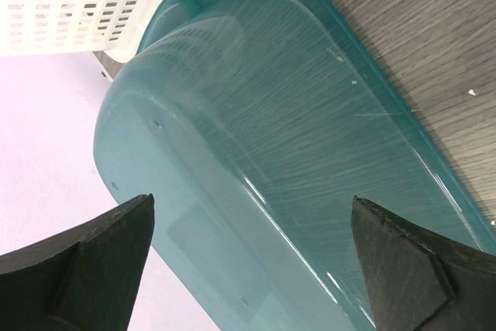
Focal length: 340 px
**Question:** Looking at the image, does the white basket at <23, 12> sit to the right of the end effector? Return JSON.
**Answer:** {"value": false}

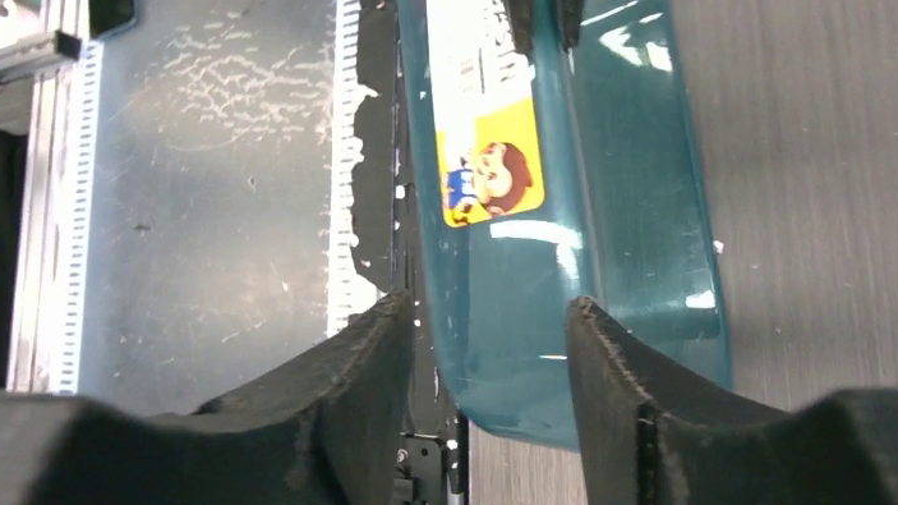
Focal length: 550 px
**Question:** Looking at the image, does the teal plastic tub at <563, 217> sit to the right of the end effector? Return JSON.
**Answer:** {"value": true}

